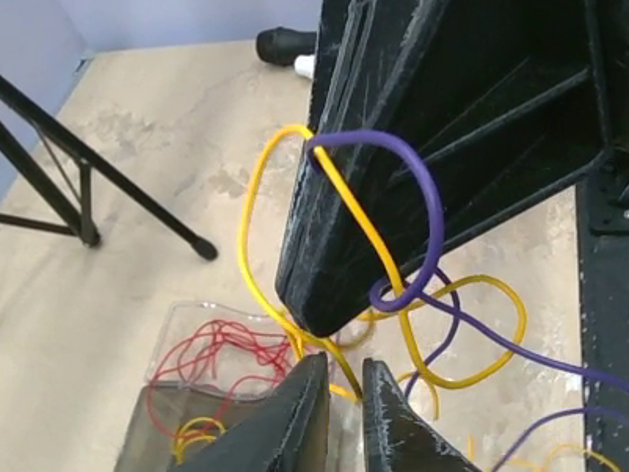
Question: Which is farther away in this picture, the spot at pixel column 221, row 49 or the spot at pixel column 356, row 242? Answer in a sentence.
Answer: The spot at pixel column 221, row 49 is farther.

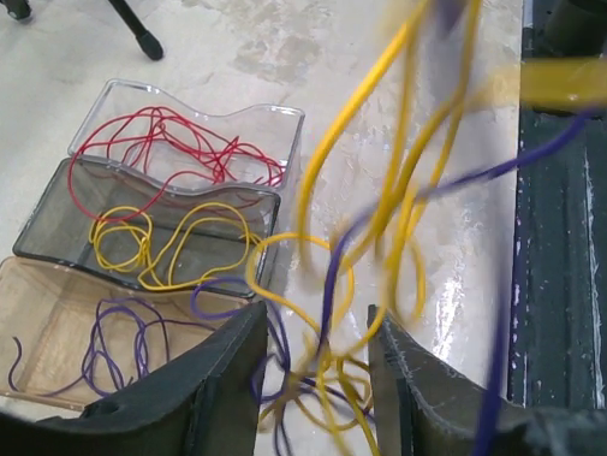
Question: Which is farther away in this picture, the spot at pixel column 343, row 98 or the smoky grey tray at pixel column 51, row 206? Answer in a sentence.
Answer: The spot at pixel column 343, row 98 is farther.

